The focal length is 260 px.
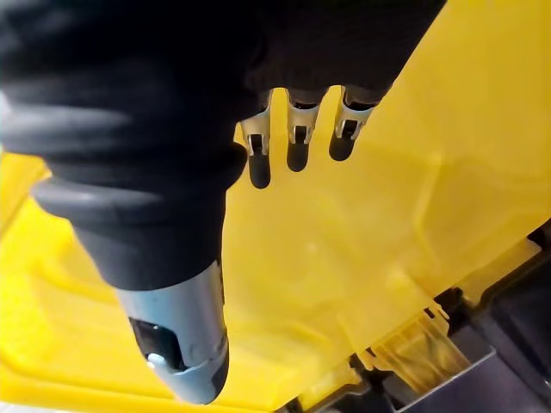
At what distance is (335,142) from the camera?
15.2 cm

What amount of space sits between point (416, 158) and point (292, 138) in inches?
4.79

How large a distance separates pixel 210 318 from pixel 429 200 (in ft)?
0.78

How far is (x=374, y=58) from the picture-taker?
75 millimetres

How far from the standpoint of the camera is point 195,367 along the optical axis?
0.07 meters

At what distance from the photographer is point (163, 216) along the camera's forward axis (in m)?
0.05

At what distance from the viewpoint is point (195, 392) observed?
0.08 m

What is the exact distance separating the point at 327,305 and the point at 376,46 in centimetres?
24.1

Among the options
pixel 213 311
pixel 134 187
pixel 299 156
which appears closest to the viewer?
pixel 134 187

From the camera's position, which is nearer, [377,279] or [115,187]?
[115,187]

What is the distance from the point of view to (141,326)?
64 millimetres

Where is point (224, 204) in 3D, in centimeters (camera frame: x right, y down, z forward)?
(-1.1, -0.2, 6.4)

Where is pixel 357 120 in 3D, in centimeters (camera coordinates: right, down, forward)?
(4.5, -4.7, 13.1)

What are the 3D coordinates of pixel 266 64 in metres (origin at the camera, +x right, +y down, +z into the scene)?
(0.000, -0.036, 0.063)

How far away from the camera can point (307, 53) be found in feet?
0.22

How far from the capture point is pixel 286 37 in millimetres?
62

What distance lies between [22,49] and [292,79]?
2.33 inches

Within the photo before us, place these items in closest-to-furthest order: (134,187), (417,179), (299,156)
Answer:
(134,187) < (299,156) < (417,179)

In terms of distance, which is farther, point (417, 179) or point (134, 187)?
point (417, 179)

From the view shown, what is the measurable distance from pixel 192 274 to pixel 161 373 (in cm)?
3.3

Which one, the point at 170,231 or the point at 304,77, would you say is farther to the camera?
the point at 304,77

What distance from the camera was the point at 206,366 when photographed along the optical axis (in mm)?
74
